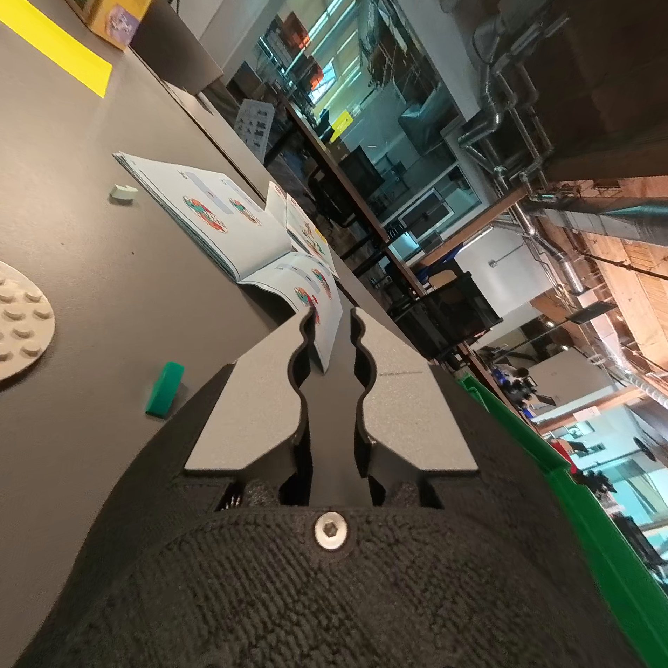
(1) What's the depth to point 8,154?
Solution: 14.6 centimetres
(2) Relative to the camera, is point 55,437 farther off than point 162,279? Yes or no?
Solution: no
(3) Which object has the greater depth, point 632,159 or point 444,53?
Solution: point 444,53
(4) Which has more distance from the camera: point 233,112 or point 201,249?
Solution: point 233,112
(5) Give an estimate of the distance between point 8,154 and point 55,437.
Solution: 15.5 centimetres
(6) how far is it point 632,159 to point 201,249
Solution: 431.3 centimetres
